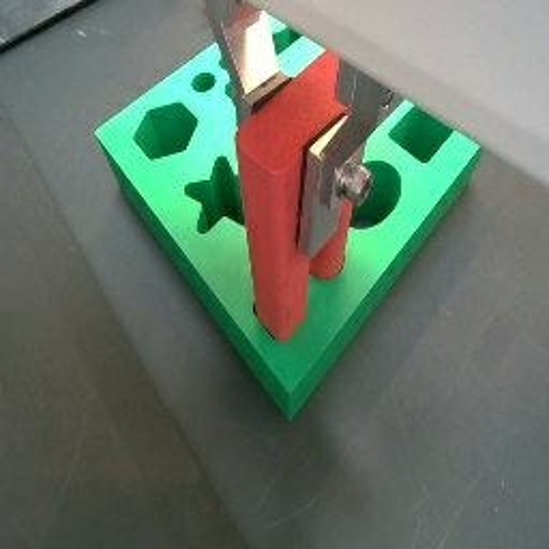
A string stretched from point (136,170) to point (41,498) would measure 17.3 cm.
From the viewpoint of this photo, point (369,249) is 21.7 cm away.
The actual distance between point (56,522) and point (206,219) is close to 17.8 cm.
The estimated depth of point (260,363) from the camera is 20.2 cm.
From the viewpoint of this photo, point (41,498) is 14.8 cm away.
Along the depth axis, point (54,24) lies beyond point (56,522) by 29.7 cm.
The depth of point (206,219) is 27.5 cm.
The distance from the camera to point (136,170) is 25.5 cm.
